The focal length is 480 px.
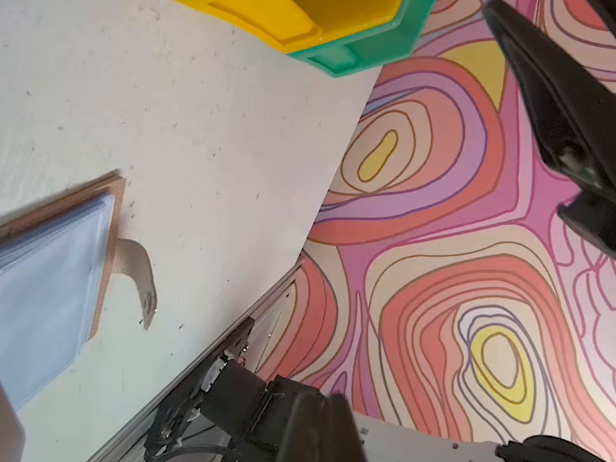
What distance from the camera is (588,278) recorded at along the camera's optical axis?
2.339 feet

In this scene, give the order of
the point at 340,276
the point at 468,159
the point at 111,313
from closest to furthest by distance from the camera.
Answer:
the point at 111,313 → the point at 468,159 → the point at 340,276

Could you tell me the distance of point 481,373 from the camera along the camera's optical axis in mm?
785

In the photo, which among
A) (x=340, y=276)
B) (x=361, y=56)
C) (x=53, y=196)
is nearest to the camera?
(x=53, y=196)

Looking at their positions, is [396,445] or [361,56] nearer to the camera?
[361,56]

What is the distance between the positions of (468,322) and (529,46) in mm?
654

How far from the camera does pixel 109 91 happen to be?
19.4 cm

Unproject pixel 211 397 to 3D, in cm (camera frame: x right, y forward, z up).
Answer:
(-10.3, 55.7, -16.3)

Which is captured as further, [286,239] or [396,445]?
[286,239]

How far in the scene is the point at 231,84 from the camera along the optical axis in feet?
0.938

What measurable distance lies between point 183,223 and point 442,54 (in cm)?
54.1

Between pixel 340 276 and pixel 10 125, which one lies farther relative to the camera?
pixel 340 276

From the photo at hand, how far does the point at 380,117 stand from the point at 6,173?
64.4 centimetres

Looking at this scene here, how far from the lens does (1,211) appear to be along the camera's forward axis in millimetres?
178

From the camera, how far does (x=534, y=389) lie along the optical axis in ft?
2.514

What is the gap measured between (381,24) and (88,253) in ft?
0.573

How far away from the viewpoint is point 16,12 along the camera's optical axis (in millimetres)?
138

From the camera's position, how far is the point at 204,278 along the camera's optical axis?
0.424 metres

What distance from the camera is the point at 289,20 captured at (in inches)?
8.45

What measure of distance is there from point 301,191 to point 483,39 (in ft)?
1.203

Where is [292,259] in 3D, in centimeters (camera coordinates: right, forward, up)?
(-2.2, 74.6, -3.5)

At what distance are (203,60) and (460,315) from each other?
25.17 inches

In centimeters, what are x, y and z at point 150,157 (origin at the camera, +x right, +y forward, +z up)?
(-8.1, 24.7, 3.7)
